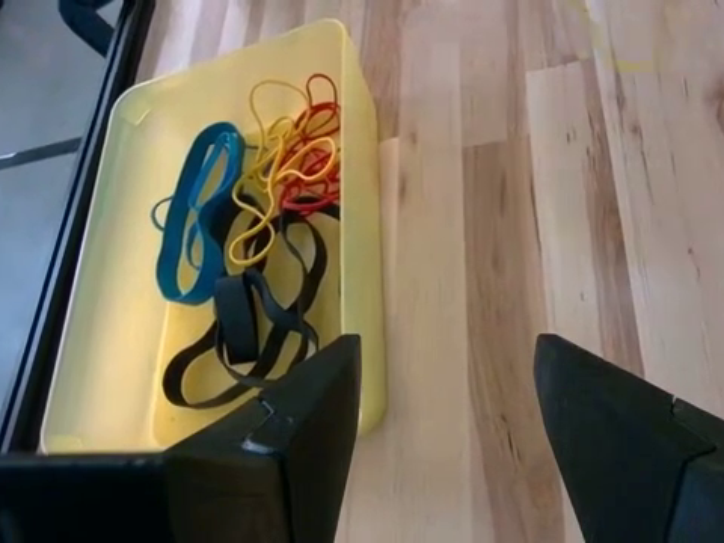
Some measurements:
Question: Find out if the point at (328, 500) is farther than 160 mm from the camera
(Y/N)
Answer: N.

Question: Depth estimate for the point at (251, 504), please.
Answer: About 49 mm.

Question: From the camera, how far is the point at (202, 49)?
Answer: About 468 mm.

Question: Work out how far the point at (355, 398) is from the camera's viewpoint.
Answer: About 95 mm.

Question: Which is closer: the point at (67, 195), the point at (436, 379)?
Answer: The point at (436, 379).

